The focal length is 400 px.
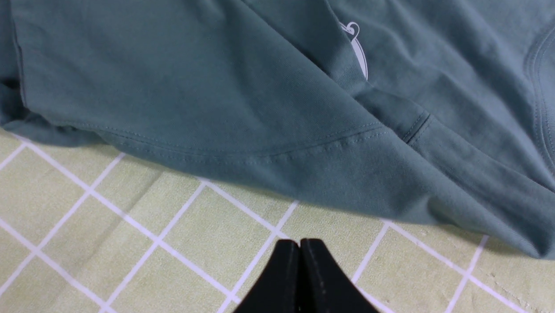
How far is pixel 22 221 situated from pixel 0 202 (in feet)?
0.056

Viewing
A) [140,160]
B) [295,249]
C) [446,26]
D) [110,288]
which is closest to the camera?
[295,249]

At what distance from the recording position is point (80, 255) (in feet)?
0.682

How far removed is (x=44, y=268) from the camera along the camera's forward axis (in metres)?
0.205

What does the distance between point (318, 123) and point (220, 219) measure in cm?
7.4

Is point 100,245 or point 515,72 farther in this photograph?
point 515,72

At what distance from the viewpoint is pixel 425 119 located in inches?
9.05

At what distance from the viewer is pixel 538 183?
0.742 feet

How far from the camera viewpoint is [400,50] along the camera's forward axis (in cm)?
25.2

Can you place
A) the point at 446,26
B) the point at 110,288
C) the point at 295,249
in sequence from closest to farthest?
the point at 295,249, the point at 110,288, the point at 446,26

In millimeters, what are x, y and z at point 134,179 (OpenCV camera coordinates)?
(-78, 13, 224)

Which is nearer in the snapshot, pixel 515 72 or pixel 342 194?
pixel 342 194

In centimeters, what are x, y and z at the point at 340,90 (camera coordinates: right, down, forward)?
(3.5, -3.6, 22.1)

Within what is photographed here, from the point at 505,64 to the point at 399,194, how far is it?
0.117 meters

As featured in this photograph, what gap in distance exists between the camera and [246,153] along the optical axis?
21.8 cm

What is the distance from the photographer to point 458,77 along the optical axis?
0.821ft

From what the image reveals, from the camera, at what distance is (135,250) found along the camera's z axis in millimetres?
210

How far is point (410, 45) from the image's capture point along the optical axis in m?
0.255

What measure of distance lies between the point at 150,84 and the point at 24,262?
11.2 centimetres

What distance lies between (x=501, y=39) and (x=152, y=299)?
26.1cm

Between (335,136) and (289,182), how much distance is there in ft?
0.114

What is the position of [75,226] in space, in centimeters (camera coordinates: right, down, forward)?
(-10.5, 3.7, 21.3)

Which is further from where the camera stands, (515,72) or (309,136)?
(515,72)
